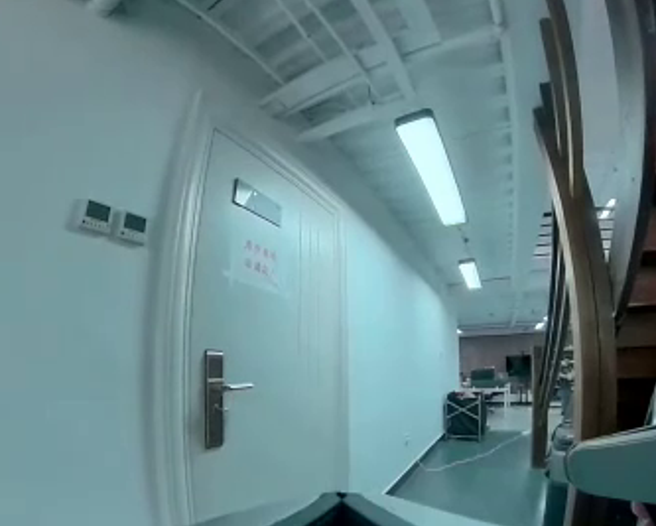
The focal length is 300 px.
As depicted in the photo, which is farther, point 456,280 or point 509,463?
point 456,280

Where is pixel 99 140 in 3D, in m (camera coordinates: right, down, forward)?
(-0.619, -0.373, 0.735)

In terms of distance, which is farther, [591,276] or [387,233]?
[387,233]

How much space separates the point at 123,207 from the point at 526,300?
15.768 feet

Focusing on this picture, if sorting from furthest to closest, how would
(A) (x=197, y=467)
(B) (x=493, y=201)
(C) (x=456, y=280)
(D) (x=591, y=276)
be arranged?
1. (C) (x=456, y=280)
2. (B) (x=493, y=201)
3. (D) (x=591, y=276)
4. (A) (x=197, y=467)

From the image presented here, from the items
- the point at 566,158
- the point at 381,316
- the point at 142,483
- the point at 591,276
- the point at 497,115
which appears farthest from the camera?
the point at 381,316

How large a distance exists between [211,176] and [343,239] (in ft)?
2.993

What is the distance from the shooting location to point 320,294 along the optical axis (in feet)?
4.931

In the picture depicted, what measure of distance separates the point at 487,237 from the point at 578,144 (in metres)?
2.291

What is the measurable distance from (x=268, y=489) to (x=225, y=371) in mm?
520

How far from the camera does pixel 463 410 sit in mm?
3301

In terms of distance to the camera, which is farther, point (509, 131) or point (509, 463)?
point (509, 463)

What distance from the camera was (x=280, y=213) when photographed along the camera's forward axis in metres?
1.371

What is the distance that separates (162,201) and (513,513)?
8.567 feet

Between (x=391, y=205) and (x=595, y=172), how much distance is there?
5.710 ft

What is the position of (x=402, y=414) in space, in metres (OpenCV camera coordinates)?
(0.634, 1.246, 2.207)

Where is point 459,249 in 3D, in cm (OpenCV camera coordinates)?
(154.9, -21.5, 342.1)

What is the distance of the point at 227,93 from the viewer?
121.7 cm

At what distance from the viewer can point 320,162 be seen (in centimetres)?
177.2

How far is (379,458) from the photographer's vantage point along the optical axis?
5.631ft

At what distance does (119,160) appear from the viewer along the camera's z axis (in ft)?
2.560

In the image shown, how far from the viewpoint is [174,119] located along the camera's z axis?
969mm

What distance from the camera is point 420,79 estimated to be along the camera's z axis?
150.5cm
